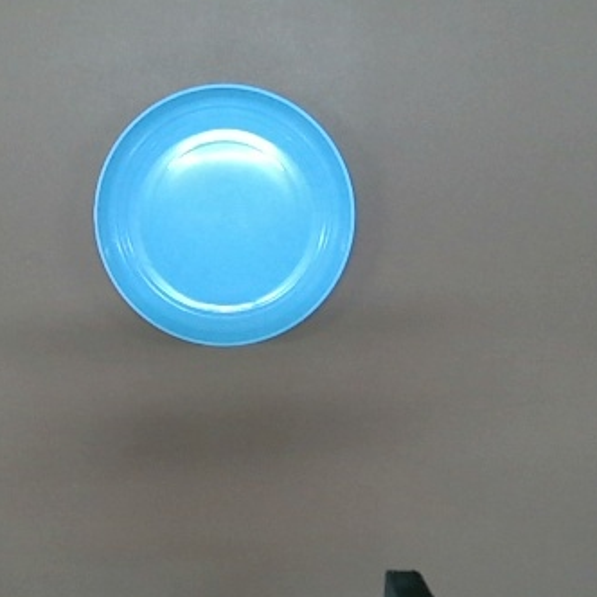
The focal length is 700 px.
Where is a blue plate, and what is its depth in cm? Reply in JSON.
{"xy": [225, 202], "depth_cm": 53.8}
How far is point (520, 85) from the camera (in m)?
0.526
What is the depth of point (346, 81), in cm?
52.7
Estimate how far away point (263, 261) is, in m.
0.546
